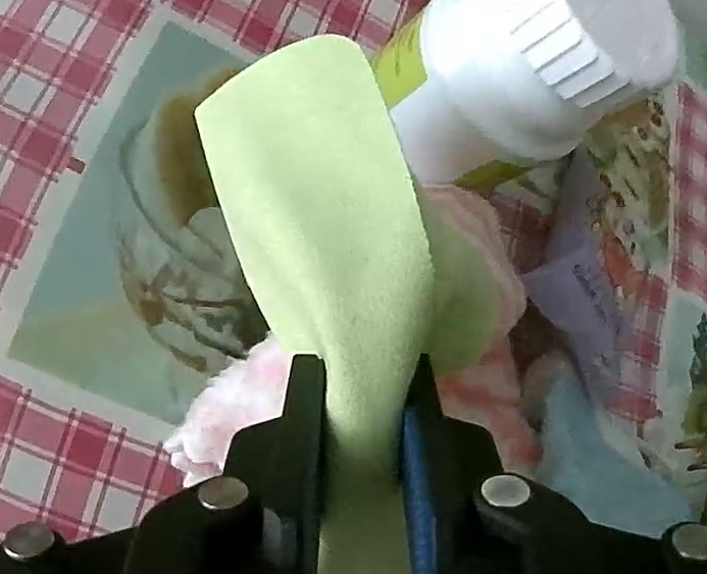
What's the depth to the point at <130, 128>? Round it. Depth: 17 cm.
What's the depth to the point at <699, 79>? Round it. Depth: 31 cm.
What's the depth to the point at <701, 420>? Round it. Depth: 26 cm.
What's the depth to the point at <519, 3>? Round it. Depth: 13 cm.
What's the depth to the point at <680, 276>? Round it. Depth: 27 cm.
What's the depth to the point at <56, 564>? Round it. Depth: 7 cm.
